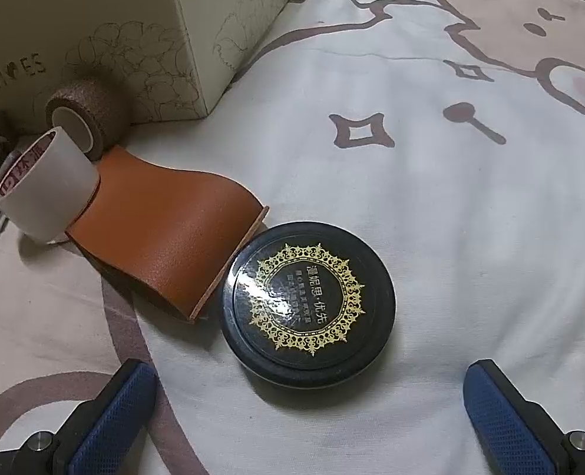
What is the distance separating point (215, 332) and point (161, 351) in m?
0.018

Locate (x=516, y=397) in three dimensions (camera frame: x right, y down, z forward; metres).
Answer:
(0.055, 0.039, 0.070)

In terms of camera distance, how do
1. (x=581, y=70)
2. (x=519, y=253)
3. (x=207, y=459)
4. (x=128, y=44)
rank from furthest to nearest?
(x=581, y=70)
(x=128, y=44)
(x=519, y=253)
(x=207, y=459)

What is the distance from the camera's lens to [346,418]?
87mm

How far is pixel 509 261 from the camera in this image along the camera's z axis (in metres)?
0.108

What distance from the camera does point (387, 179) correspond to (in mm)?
134

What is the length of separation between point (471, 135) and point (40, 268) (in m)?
0.196

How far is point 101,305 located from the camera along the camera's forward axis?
110 millimetres

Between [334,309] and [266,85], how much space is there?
0.136 m

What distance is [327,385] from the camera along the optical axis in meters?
0.083

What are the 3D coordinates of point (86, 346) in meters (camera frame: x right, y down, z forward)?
(-0.068, 0.035, 0.102)

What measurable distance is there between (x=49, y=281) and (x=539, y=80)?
0.291 meters

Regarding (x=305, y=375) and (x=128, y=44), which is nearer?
(x=305, y=375)

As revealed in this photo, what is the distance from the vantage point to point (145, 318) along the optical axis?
10.7 centimetres

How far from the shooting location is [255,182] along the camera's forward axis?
5.42 inches

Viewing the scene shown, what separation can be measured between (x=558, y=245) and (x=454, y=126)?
0.074 m

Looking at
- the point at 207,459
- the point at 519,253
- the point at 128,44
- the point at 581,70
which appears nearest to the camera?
the point at 207,459

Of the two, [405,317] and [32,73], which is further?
[32,73]

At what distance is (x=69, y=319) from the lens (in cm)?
10.7

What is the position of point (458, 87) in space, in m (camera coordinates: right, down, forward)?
(0.090, -0.084, 0.174)

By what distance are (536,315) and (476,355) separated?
0.026 meters

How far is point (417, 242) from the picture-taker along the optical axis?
117 mm

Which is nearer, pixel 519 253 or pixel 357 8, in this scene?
pixel 519 253
